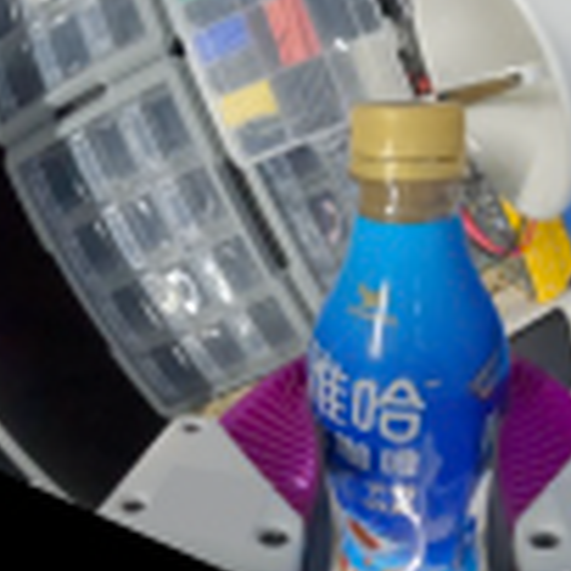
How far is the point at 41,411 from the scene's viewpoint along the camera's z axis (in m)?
0.368

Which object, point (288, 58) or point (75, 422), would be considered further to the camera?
point (75, 422)

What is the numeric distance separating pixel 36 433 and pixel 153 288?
17.2 centimetres

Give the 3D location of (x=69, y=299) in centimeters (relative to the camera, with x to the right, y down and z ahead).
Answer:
(-23.9, 2.9, 50.1)

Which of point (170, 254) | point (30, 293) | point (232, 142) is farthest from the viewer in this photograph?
point (30, 293)

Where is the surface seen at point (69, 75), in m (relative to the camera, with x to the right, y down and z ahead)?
(-0.179, -0.147, 0.333)

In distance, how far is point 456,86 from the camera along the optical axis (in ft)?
0.472

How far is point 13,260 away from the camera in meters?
0.426

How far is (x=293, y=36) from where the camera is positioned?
0.283 m

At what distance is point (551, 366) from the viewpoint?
366mm

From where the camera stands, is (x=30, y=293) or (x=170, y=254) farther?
(x=30, y=293)

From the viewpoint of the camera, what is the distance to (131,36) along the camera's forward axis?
32.4cm

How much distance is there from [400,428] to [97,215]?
0.338 meters

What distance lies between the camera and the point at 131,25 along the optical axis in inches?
12.64

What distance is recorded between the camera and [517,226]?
0.295 m

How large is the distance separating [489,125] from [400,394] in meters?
0.097

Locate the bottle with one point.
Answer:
[405, 372]

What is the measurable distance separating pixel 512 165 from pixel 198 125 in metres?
0.267
